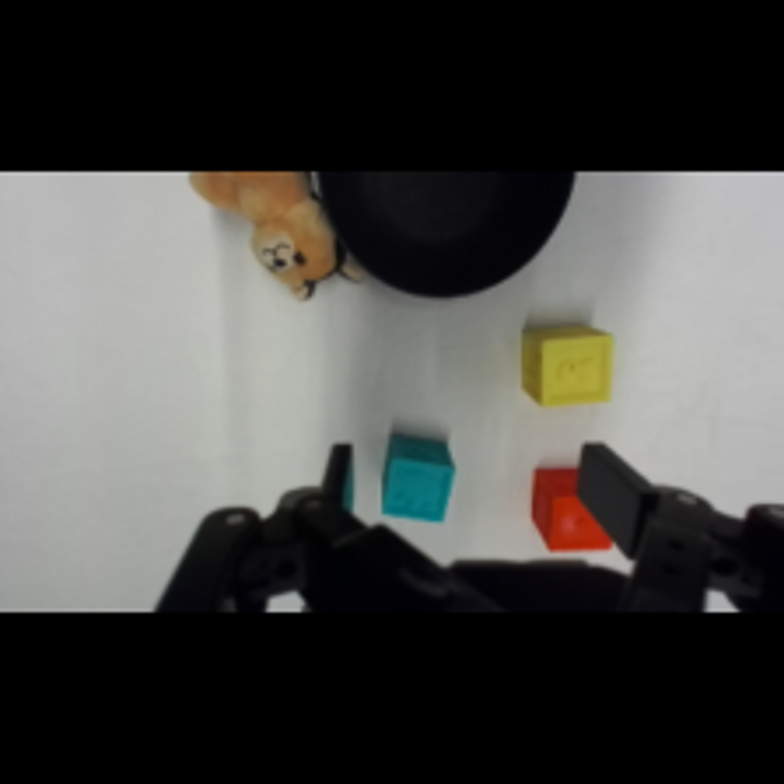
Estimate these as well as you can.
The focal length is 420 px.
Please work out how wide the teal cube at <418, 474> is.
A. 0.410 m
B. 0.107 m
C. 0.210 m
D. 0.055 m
D. 0.055 m
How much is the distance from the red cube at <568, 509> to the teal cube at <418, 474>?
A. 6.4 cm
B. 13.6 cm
B. 13.6 cm
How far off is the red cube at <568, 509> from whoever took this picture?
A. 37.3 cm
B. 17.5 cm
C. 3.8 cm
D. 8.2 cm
A. 37.3 cm
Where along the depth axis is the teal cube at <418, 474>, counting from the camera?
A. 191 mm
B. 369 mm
B. 369 mm
